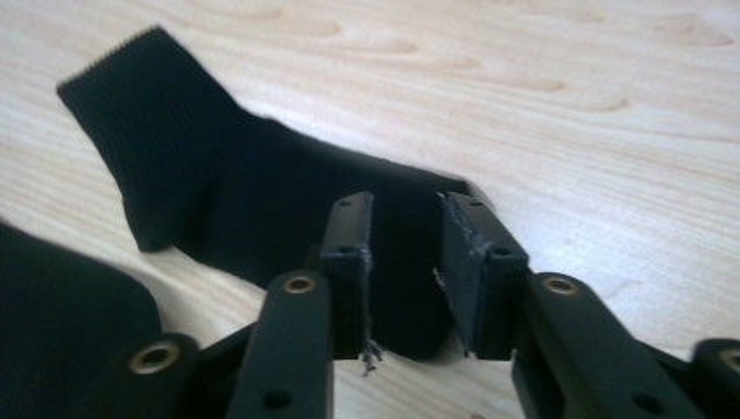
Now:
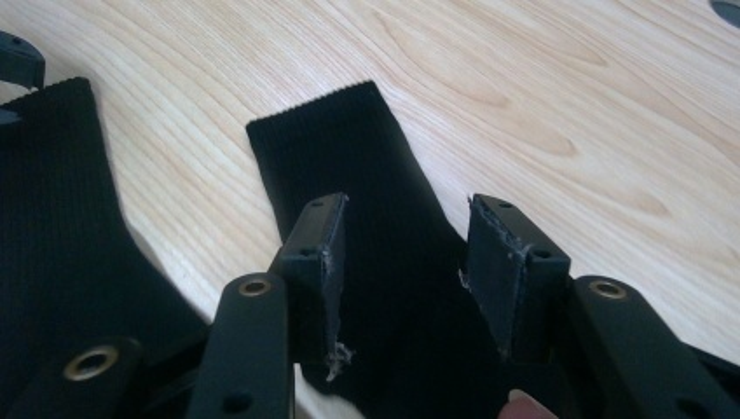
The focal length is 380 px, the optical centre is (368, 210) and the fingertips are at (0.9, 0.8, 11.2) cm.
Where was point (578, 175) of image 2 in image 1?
[344, 44]
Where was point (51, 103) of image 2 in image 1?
out of view
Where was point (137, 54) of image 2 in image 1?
out of view
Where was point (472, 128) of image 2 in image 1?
[255, 37]
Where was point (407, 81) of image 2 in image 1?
[194, 21]
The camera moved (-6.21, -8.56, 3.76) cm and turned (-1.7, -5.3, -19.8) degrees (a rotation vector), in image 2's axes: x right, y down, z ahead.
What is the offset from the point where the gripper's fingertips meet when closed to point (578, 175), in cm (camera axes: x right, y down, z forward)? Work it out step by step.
In image 1: (344, 44)
Lens distortion: small
Without the rotation = (344, 44) rotated by (1.7, 5.3, 19.8) degrees = (439, 37)
Disparity in x = 439 − 578 = -139 px
Pixels from centre = 439 − 368 = 71 px
Depth = (focal length × move right − pixels from centre × move ahead) ÷ disparity = (380 × (-6.21) − 71 × 3.76) ÷ (-139) = (-2359.8 − 266.96) ÷ (-139) = -2626.76 ÷ (-139) = 18.9 cm
Right of the camera = (x − centre x) × depth ÷ focal length = (578 − 368) × 18.9 ÷ 380 = 10.4 cm
Down from the camera = (y − centre y) × depth ÷ focal length = (175 − 210) × 18.9 ÷ 380 = -1.7 cm
Offset = (right, down, depth) − fingertips = (10.4, -1.7, 18.9) − (0.9, 0.8, 11.2) = (9.5, -2.5, 7.7) cm
Would closing now pinch that exact spot? no
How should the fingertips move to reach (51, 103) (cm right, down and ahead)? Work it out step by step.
In image 1: out of view, so can't triangulate
Estimated depth ≈ 19.6 cm
Right of the camera ≈ -16.5 cm
Down from the camera ≈ -5.6 cm
Offset = (right, down, depth) − fingertips = (-16.5, -5.6, 19.6) − (0.9, 0.8, 11.2) = (-17.4, -6.4, 8.4) cm
Would closing now pinch that exact spot? no
